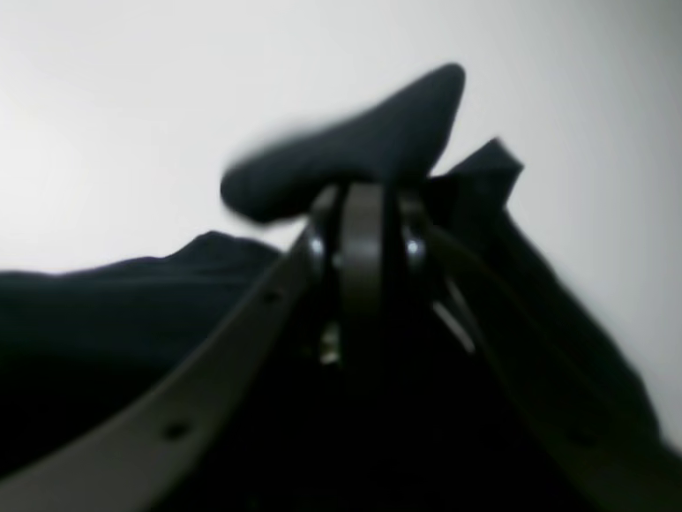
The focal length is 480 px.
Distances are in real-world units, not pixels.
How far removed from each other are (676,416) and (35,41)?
40.4 centimetres

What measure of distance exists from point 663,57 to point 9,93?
1.557 feet

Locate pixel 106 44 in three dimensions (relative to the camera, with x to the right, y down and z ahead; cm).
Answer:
(-14.0, -12.7, 30.3)

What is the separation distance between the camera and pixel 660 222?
0.289 metres

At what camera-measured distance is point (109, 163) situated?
0.840 ft

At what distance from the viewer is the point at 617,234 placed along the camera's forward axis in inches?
11.00

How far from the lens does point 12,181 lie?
0.244 meters

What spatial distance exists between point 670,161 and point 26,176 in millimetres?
391

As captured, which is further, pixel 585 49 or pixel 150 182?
pixel 585 49

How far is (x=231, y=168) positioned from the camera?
264mm

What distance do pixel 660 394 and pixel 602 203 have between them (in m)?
0.120

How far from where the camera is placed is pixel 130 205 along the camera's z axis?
24.5 centimetres

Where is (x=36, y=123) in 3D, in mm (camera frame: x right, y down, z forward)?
(-158, -69, 265)

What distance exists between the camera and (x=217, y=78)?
30.0 centimetres

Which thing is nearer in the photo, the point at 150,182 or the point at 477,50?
the point at 150,182

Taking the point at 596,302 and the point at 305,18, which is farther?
the point at 305,18

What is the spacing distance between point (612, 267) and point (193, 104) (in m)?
0.258

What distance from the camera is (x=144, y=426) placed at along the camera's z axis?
58 mm

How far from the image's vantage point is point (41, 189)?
0.244m

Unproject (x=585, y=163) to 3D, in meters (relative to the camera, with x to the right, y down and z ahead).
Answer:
(0.161, -0.061, 0.308)

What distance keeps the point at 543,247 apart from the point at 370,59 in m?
0.173
